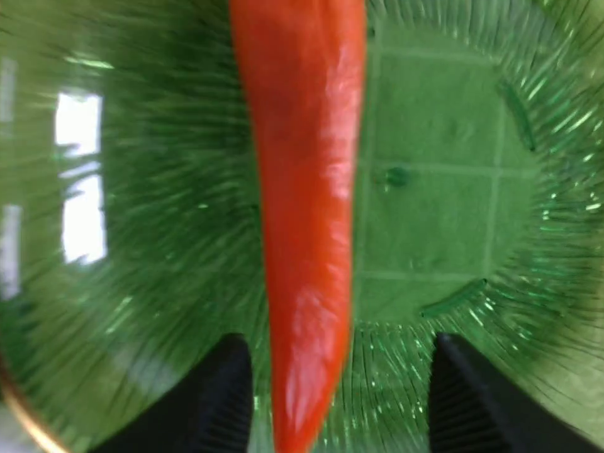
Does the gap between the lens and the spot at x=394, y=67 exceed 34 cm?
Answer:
Nope.
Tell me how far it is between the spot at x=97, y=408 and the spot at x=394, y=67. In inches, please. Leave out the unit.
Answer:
5.4
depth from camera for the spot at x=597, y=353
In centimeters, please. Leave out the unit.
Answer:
19.7
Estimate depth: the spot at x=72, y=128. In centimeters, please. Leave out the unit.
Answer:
16.0
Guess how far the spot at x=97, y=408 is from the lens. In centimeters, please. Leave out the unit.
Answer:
15.6
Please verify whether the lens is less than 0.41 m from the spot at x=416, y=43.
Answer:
Yep.
